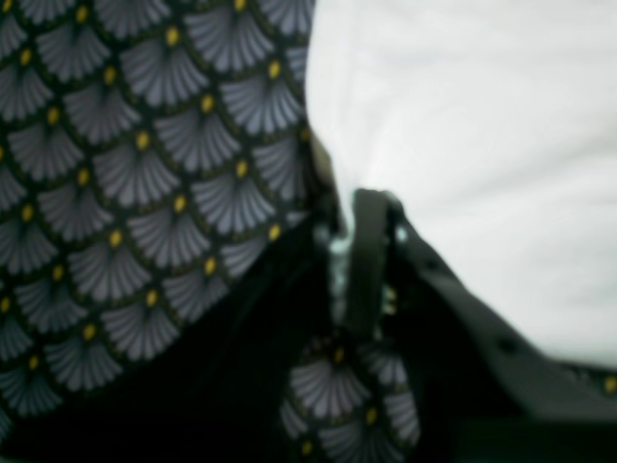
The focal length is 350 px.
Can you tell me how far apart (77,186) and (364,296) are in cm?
12.1

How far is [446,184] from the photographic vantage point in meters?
0.115

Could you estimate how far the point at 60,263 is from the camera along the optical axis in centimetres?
15.0

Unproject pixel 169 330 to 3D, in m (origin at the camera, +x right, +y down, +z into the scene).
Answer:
(-0.054, 0.039, 0.145)

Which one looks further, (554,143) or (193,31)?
(193,31)

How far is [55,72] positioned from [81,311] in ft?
0.307

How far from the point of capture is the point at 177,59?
13.8cm

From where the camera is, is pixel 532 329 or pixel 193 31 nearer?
pixel 532 329

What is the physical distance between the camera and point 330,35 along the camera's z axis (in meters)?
0.122

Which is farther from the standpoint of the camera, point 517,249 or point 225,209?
point 225,209

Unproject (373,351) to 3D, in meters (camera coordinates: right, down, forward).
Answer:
(0.025, 0.045, 0.129)

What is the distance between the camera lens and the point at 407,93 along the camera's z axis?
4.68 inches

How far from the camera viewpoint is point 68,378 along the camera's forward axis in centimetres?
15.3

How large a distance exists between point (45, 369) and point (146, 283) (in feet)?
0.186

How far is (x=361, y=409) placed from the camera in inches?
5.16

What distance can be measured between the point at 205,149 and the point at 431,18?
0.094 meters

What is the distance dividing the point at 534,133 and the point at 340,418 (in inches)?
4.96

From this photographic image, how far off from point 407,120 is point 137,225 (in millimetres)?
110

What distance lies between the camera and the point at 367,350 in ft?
0.426

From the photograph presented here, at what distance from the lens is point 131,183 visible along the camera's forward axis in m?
0.143

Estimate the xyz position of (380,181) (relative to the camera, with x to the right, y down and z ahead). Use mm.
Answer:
(25, -17, 117)
